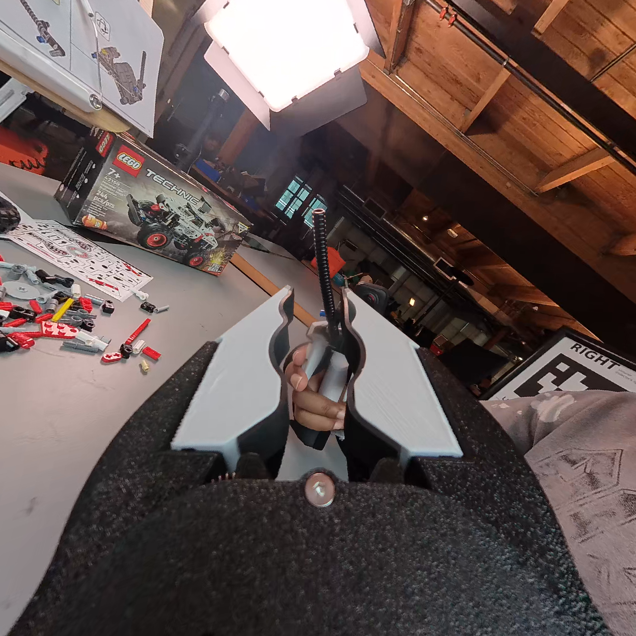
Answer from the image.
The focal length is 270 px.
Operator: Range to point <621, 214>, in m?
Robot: 3.207 m.
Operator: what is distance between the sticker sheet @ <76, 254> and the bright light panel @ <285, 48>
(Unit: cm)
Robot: 56.2 cm.
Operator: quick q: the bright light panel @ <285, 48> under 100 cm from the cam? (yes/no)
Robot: Yes.
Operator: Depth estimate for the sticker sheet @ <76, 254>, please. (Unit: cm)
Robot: 32.6 cm.
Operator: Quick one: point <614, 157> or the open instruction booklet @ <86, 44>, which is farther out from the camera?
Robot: Point <614, 157>.
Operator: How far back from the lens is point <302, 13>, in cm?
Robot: 47.5 cm.
